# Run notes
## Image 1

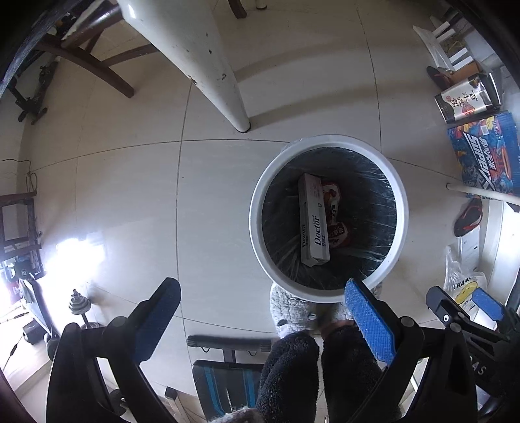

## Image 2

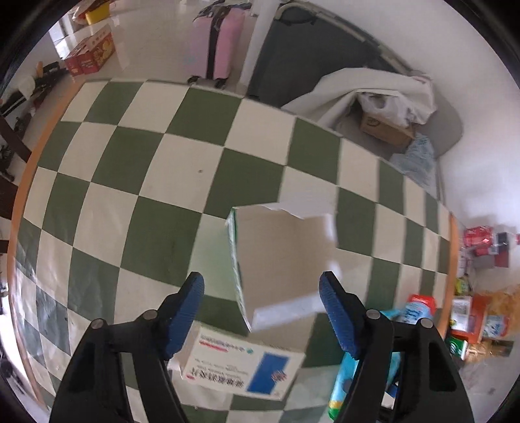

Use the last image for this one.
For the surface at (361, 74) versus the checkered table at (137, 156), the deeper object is the surface at (361, 74).
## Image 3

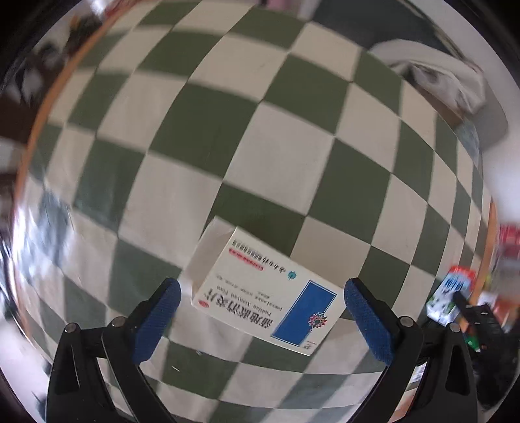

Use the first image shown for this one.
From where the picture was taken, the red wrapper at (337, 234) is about 16.9 inches away.
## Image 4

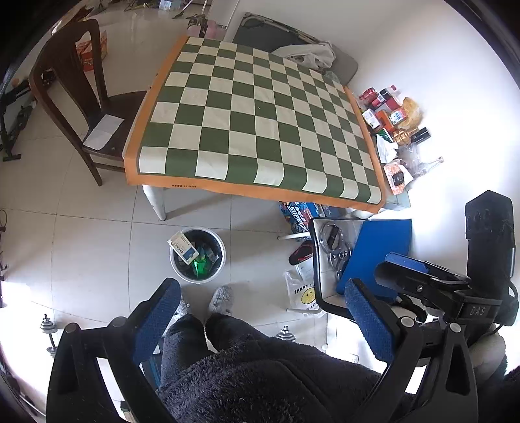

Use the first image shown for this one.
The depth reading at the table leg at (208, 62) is 6.7 inches.
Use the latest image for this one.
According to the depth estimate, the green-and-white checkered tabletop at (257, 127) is 20.5 inches from the camera.
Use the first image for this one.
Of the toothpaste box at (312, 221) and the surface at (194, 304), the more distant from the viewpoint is the surface at (194, 304).
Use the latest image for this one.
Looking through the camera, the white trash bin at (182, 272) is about 31.0 inches away.
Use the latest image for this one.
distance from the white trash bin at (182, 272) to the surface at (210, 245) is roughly 7.9 inches
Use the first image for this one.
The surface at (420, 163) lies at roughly 18.6 inches from the camera.
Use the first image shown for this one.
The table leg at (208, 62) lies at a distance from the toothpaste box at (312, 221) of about 12.6 inches.
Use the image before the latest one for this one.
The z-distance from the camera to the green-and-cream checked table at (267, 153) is 9.6 inches.
